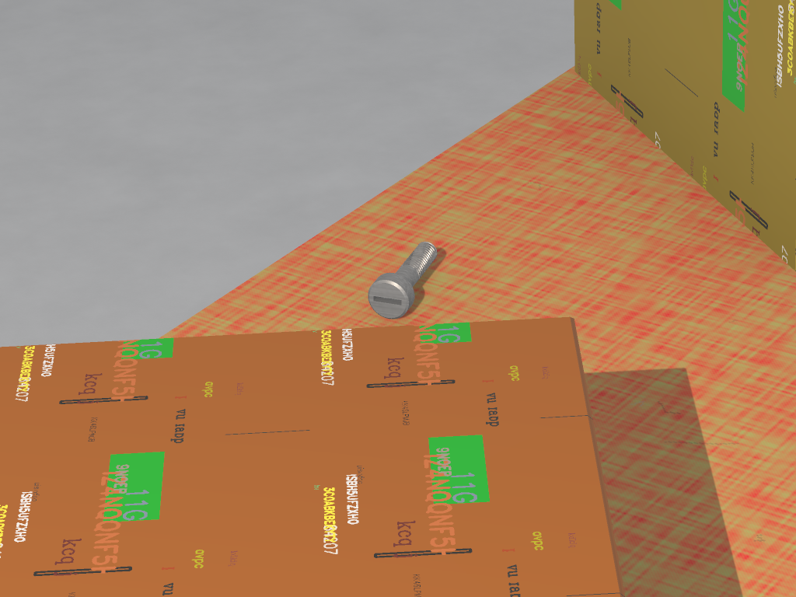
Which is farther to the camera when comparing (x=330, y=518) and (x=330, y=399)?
(x=330, y=399)

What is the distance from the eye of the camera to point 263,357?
0.468 m

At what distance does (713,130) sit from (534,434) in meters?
0.211

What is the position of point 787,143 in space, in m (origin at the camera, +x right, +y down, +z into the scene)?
(0.084, -0.034, 0.603)

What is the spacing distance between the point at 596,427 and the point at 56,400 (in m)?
0.139

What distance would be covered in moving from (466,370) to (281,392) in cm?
3.1

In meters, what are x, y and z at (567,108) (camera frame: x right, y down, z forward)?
(0.042, -0.047, 0.695)

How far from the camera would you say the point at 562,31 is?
2.295 m

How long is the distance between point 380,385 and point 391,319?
14.4 cm

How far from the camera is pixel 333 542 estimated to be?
0.418 metres

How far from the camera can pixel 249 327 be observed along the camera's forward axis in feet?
1.975

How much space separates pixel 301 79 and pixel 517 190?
5.202ft

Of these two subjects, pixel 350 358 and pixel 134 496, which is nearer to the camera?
pixel 134 496

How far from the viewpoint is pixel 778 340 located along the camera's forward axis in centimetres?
58.7

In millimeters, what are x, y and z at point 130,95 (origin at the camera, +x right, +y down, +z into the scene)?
(-213, -162, 2218)

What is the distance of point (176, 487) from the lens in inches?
17.05

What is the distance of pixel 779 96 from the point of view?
60.2cm

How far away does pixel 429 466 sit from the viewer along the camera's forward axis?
43.6 centimetres

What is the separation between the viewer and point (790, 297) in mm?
604

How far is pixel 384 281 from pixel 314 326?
0.018 m

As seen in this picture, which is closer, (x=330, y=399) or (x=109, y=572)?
(x=109, y=572)
